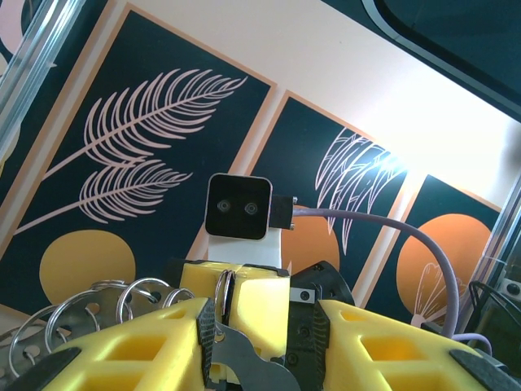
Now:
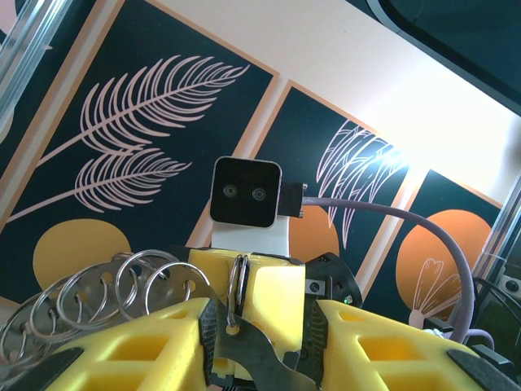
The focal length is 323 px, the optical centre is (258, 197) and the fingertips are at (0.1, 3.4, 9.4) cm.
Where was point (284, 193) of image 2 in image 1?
[275, 207]
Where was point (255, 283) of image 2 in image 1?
[239, 295]
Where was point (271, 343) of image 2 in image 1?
[256, 350]
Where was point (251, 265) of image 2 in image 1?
[237, 279]
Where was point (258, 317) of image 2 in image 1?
[243, 326]
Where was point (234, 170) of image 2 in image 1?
[228, 186]
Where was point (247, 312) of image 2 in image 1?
[232, 321]
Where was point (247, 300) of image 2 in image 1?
[233, 311]
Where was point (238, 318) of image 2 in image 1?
[225, 327]
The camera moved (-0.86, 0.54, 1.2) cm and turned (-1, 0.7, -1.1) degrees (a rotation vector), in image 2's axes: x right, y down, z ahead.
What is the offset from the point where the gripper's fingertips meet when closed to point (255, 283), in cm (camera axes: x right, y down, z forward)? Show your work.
Match in image 1: (239, 295)
Lens distortion: small
Without the rotation = (239, 295) rotated by (1, -0.7, 1.1) degrees = (233, 289)
Disparity in x = 233 - 255 = -22 px
Pixels from centre = 233 - 258 = -25 px
Depth = (focal length * move right - pixels from centre * move ahead) / disparity = (323 * (-0.86) - (-25) * 1.2) / (-22) = (-277.78 - (-30)) / (-22) = -247.78 / (-22) = 11.3 cm
Right of the camera = (x - centre x) * depth / focal length = (255 - 258) * 11.3 / 323 = -0.1 cm
Down from the camera = (y - centre y) * depth / focal length = (283 - 197) * 11.3 / 323 = 3.0 cm
From the fingertips = (right, down, depth) - fingertips = (-0.1, 3.0, 11.3) - (0.1, 3.4, 9.4) = (-0.2, -0.4, 1.9) cm
Between the fingers? no
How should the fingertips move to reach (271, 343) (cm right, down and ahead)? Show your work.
Match in image 1: (256, 350)
Lens distortion: small
Without the rotation = (256, 350) rotated by (1, -0.7, 1.1) degrees = (249, 343)
Disparity in x = 249 - 271 = -22 px
Pixels from centre = 249 - 258 = -9 px
Depth = (focal length * move right - pixels from centre * move ahead) / disparity = (323 * (-0.86) - (-9) * 1.2) / (-22) = (-277.78 - (-10.8)) / (-22) = -266.98 / (-22) = 12.1 cm
Right of the camera = (x - centre x) * depth / focal length = (271 - 258) * 12.1 / 323 = 0.5 cm
Down from the camera = (y - centre y) * depth / focal length = (343 - 197) * 12.1 / 323 = 5.5 cm
From the fingertips = (right, down, depth) - fingertips = (0.5, 5.5, 12.1) - (0.1, 3.4, 9.4) = (0.4, 2.1, 2.7) cm
Between the fingers? no
